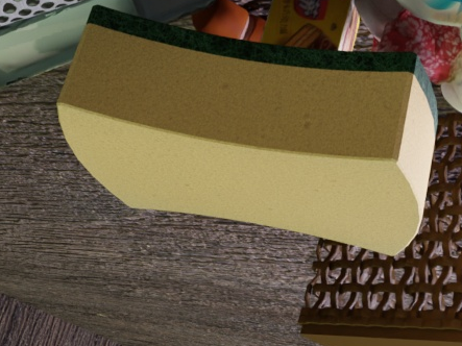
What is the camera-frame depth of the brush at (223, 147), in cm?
68.5
